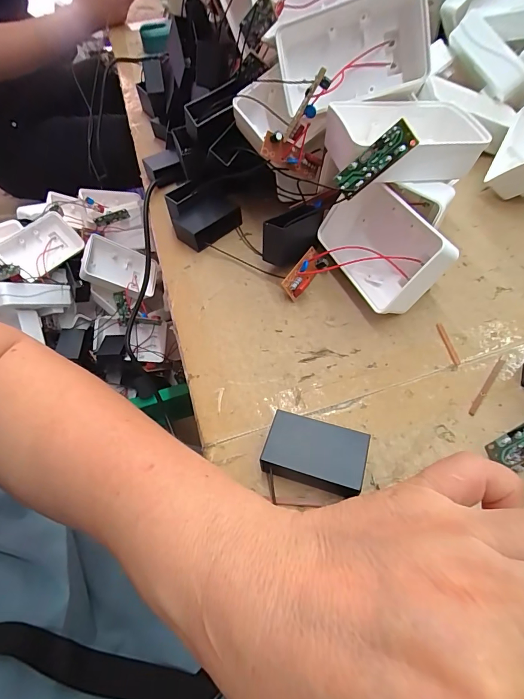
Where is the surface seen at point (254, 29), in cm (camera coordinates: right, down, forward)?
(-0.5, -21.4, 24.6)

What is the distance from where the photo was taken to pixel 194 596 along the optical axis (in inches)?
4.60

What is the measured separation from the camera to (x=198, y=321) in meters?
0.254

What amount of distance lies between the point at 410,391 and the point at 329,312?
0.241ft

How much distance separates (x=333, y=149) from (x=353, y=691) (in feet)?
0.866

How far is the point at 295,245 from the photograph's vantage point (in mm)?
283

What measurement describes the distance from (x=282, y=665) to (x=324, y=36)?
1.127 feet

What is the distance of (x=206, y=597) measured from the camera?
0.115m

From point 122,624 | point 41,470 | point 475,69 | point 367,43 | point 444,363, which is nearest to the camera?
point 41,470

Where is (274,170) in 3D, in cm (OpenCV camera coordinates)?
(1.0, -13.3, 27.5)

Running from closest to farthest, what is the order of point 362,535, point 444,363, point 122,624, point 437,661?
point 437,661, point 362,535, point 444,363, point 122,624

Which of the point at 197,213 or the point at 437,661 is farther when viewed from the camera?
the point at 197,213

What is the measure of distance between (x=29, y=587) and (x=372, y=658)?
10.96 inches

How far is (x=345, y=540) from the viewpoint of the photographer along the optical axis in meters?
0.117

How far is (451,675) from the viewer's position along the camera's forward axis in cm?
8.1

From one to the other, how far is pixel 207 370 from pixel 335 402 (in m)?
0.080

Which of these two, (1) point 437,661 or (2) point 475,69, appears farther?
(2) point 475,69

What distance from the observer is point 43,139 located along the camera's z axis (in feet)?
2.623

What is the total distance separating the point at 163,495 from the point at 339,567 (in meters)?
0.068

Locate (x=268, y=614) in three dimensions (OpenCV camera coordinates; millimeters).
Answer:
(2, 75, 105)

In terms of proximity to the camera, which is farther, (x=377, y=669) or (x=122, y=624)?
(x=122, y=624)

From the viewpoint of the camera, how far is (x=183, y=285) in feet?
0.901

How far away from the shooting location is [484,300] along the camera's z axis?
0.247 m
